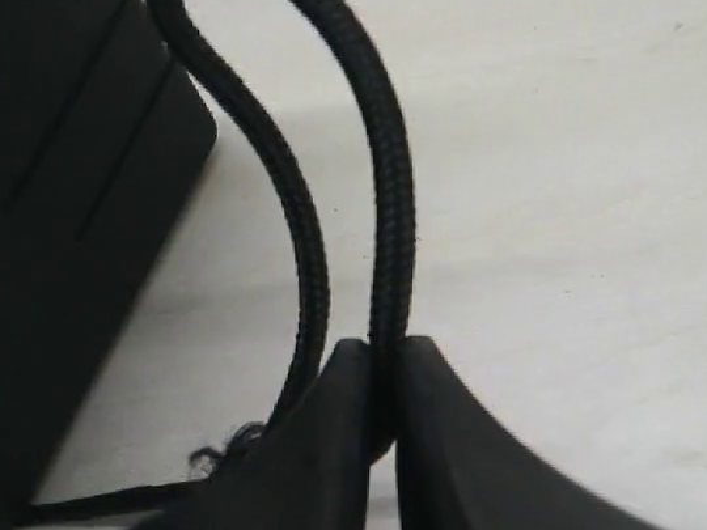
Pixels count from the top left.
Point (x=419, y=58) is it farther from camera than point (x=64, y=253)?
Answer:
Yep.
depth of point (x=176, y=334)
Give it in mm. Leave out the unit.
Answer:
276
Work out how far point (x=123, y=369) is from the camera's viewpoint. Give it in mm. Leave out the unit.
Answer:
276
